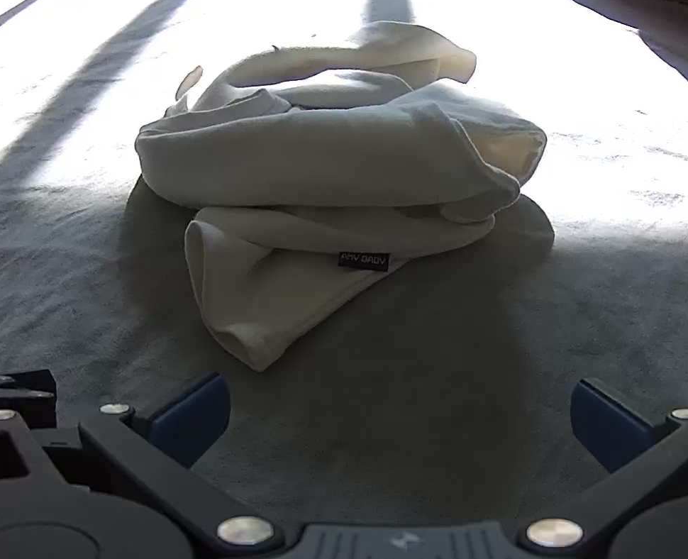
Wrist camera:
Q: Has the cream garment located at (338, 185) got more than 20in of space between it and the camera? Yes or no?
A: No
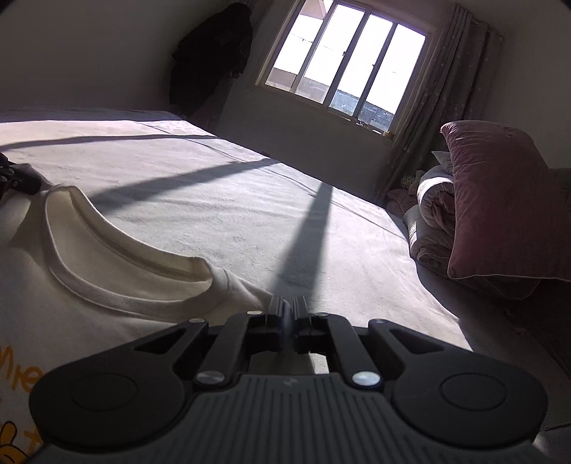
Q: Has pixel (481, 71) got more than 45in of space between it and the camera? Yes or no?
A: Yes
